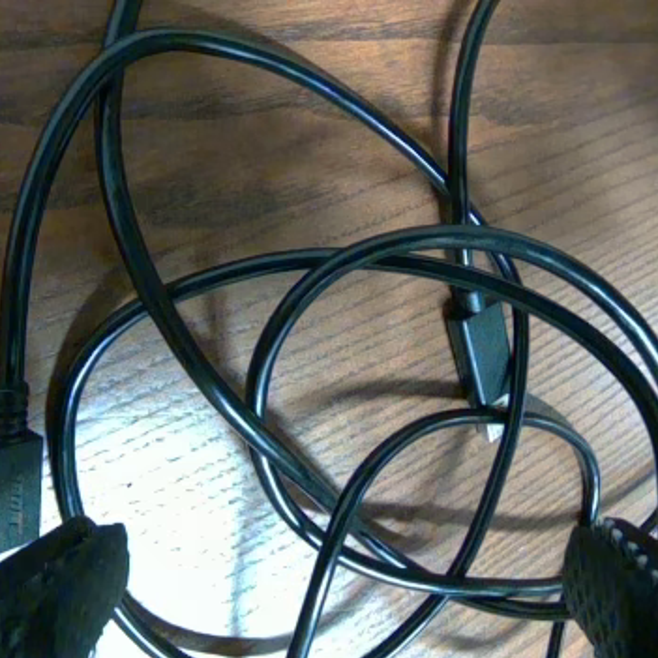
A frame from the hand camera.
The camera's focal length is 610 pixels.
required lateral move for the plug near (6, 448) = left
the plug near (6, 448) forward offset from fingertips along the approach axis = 17 mm
